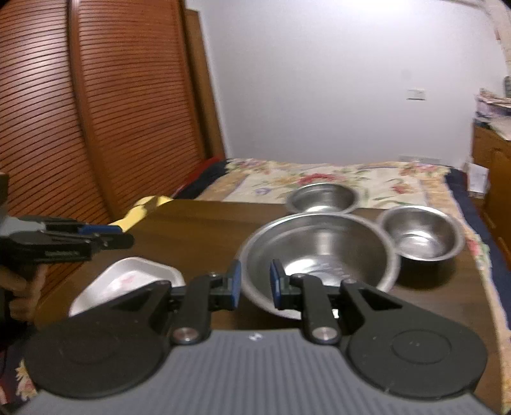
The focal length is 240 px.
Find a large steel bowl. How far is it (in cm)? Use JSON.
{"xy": [319, 258], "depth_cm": 30.4}
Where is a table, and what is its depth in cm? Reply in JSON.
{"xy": [204, 223], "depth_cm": 46.9}
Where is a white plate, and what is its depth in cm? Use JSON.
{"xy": [127, 281], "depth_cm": 31.7}
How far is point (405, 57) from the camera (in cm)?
135.0
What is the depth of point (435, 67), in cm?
125.3
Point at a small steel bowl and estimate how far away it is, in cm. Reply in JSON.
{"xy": [322, 196], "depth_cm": 42.0}
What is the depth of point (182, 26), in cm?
107.2
